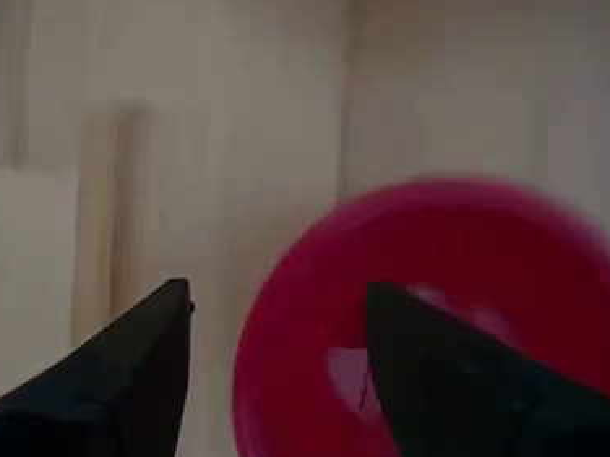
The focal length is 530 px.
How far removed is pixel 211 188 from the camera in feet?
0.634

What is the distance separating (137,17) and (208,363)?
0.133 metres

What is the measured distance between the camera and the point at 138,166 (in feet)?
0.623

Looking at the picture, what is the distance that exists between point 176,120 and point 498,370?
152mm

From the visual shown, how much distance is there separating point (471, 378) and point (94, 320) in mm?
154

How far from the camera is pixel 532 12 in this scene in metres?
0.210

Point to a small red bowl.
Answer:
(529, 284)

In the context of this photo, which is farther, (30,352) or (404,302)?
(30,352)

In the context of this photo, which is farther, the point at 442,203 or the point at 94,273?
the point at 94,273

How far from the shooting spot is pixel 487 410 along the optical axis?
69mm

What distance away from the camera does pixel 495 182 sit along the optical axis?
20.7cm

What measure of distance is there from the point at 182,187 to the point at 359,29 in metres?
0.090

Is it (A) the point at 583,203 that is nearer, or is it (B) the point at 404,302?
(B) the point at 404,302

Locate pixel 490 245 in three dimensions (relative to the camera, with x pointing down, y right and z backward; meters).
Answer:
(0.005, 0.057, -0.173)

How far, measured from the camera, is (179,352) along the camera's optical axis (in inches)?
3.39

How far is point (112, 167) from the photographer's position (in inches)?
7.43

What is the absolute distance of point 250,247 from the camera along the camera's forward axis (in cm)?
19.5

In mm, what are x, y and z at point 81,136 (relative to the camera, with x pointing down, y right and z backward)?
(-34, -84, -187)
